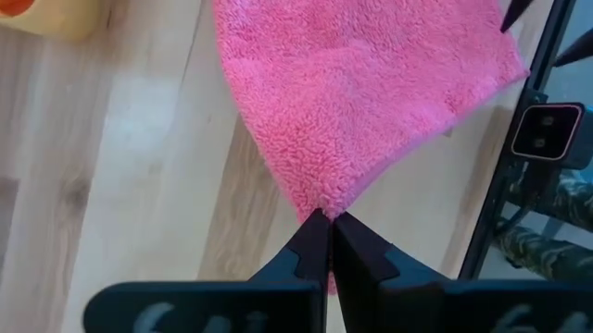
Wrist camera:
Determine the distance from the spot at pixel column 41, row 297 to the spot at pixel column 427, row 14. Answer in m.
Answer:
about 0.356 metres
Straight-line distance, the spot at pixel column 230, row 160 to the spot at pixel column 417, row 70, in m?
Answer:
about 0.154 metres
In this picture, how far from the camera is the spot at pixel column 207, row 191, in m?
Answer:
about 0.227 metres
